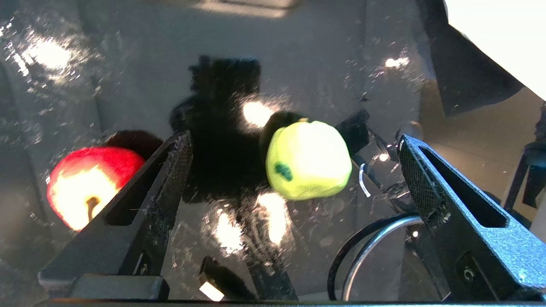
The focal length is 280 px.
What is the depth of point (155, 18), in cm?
11.3
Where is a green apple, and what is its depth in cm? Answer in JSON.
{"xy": [308, 159], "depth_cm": 10.1}
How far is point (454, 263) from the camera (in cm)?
7.8
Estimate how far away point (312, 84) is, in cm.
12.9
